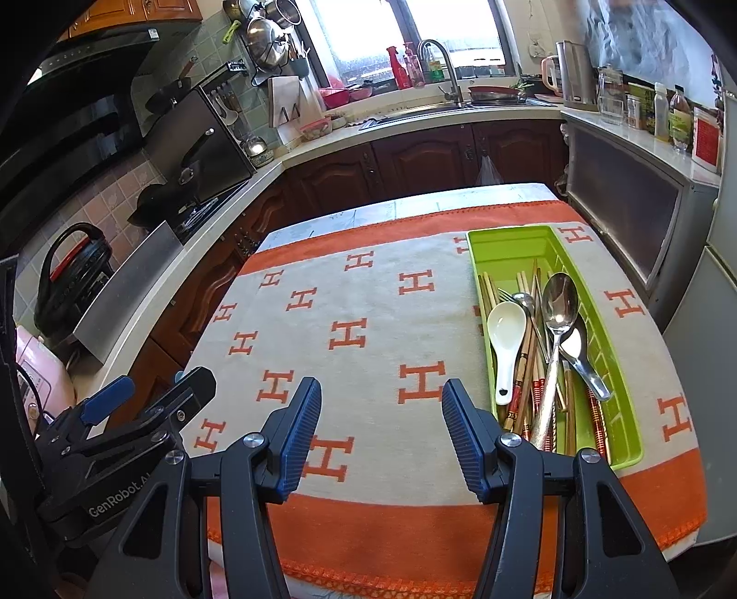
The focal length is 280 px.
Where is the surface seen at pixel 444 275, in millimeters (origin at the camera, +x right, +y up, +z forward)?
(90, 57, 389)

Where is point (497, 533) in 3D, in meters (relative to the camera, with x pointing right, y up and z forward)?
(0.027, -0.050, 0.046)

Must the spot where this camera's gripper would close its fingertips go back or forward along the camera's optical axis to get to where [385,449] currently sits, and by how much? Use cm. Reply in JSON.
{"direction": "forward", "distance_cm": 12.2}

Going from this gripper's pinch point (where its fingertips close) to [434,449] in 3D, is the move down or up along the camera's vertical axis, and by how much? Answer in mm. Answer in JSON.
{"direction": "down", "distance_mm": 87}

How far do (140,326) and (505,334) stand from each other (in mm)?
634

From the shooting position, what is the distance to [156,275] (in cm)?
51.4

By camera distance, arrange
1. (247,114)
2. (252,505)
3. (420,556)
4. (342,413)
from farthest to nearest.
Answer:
(247,114) → (342,413) → (420,556) → (252,505)

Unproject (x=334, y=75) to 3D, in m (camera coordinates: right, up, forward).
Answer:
(-0.261, 1.361, 1.142)

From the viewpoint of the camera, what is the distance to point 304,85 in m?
1.026

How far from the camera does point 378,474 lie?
0.235 metres

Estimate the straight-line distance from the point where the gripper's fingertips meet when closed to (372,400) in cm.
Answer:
17.3

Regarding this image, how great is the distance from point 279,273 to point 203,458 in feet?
1.667

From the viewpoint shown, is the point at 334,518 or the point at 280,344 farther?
the point at 280,344

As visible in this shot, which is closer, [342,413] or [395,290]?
[342,413]

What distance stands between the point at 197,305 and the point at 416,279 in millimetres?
543

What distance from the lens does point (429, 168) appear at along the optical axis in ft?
3.131

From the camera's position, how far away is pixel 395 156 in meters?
0.936

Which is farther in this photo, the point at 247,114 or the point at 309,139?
the point at 309,139

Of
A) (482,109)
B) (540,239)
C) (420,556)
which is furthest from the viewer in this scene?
(482,109)

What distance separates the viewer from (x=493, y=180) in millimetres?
915

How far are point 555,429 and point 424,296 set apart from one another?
237 mm

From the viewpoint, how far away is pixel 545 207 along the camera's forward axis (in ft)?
1.433

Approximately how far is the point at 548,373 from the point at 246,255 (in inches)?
32.79

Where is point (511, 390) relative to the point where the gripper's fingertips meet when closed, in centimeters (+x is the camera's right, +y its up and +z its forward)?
(11.9, -3.2, 10.3)

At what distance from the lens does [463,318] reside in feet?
1.083

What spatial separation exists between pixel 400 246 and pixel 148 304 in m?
0.531

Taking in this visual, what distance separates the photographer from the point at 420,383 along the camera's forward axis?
0.290 meters
